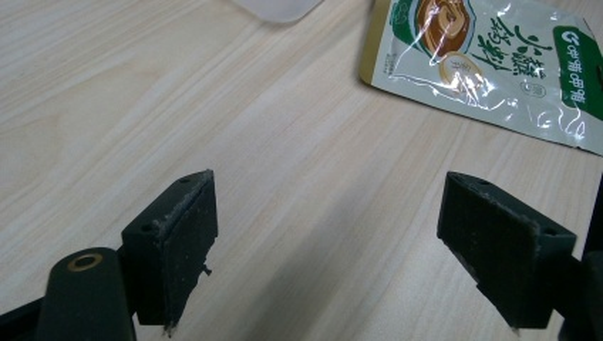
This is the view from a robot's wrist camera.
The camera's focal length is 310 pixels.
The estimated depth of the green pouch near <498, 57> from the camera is 20.5 cm.
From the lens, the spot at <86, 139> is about 14.9 cm away.
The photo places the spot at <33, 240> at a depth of 12.8 cm.
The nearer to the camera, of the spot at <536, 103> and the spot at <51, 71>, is the spot at <51, 71>.
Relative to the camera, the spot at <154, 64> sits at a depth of 17.3 cm.
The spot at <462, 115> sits 19.1 cm from the camera.
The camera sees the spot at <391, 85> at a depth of 18.8 cm.
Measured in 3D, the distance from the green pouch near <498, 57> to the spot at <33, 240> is 27.7 cm.
